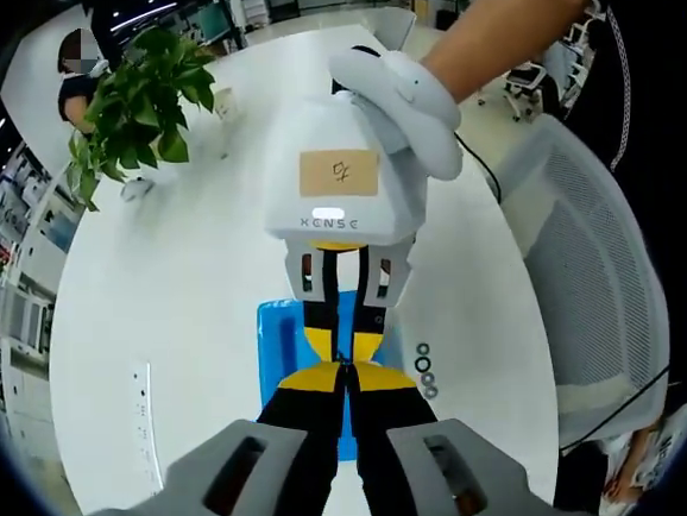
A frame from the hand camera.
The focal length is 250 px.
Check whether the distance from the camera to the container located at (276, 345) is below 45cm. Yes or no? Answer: Yes.
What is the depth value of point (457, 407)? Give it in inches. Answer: 9in.
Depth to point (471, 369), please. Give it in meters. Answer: 0.24m.
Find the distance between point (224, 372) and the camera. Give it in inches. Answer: 11in.
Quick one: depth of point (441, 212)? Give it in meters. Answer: 0.34m.
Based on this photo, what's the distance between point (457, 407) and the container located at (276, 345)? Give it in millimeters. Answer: 217mm.
